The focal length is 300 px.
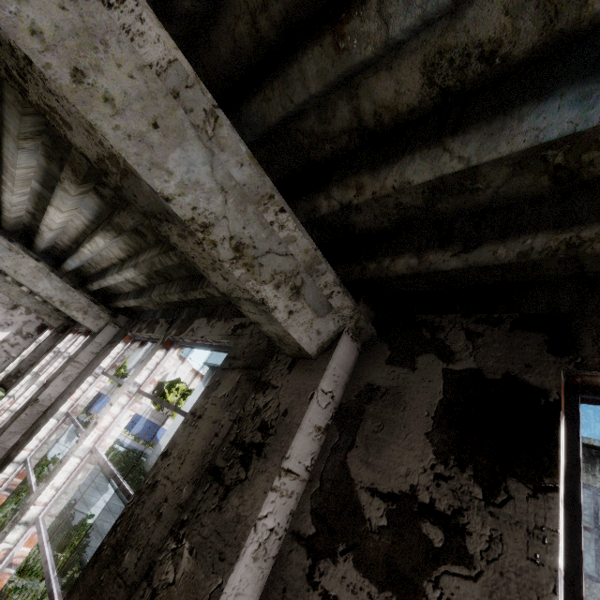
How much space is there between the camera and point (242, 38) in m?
1.34

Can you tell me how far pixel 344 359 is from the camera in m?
1.93

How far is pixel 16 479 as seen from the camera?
4.58 metres

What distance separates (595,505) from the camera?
769 cm

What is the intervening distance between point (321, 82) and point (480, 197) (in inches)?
34.6

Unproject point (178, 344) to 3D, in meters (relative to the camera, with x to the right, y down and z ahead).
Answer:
(-1.76, 0.64, 4.34)

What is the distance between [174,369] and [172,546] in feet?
267

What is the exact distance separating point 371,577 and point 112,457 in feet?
71.2

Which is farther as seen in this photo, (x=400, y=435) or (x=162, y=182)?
(x=400, y=435)

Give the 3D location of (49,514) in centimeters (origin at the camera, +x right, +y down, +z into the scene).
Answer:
(-280, 239, 334)

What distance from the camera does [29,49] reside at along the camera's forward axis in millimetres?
992

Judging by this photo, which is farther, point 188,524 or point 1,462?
point 1,462

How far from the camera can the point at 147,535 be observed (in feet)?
6.66

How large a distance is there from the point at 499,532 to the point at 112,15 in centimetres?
233

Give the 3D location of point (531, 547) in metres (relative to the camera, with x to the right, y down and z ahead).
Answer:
(0.79, 0.85, 1.02)

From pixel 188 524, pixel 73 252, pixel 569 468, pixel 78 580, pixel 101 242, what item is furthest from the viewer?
pixel 73 252

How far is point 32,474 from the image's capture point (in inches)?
164

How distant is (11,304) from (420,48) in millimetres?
19005

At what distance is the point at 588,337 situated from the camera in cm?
135

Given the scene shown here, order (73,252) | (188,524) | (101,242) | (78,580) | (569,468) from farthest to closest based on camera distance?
(73,252) → (101,242) → (78,580) → (188,524) → (569,468)

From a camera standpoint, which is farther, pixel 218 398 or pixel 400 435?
pixel 218 398

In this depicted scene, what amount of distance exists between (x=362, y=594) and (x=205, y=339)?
2917mm

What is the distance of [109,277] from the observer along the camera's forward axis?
15.2 feet
